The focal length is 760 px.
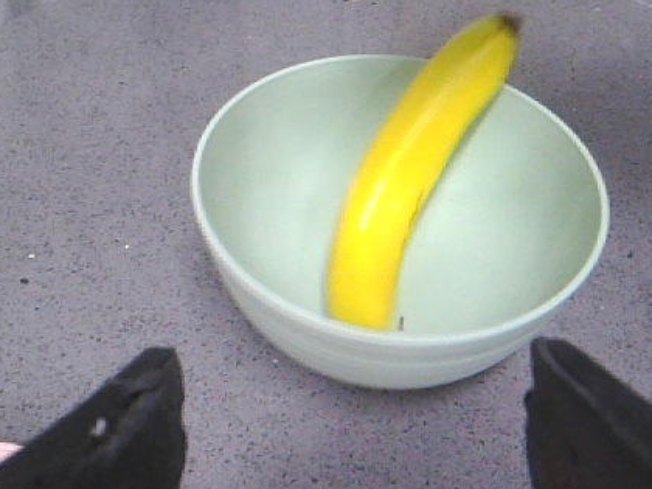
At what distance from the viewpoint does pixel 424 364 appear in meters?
0.301

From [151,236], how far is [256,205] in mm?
75

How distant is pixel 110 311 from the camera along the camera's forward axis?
1.348 ft

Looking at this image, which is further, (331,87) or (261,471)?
(331,87)

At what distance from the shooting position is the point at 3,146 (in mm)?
492

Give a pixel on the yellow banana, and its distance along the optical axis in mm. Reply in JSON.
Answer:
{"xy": [409, 165], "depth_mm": 373}

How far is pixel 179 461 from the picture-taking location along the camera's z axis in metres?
0.109

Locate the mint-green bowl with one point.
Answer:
[547, 283]

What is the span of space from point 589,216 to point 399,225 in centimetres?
8.8

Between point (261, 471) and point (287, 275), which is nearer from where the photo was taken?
point (261, 471)

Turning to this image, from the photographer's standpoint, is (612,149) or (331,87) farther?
(612,149)

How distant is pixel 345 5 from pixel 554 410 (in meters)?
0.578

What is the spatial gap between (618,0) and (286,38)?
300mm

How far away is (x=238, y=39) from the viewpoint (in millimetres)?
592

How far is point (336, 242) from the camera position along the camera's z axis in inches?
14.69

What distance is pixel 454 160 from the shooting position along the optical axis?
429mm

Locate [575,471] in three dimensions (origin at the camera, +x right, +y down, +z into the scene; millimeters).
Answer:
(31, 28, 96)

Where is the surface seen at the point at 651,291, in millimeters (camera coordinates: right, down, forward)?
(188, 27, 438)

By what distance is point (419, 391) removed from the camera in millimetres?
386
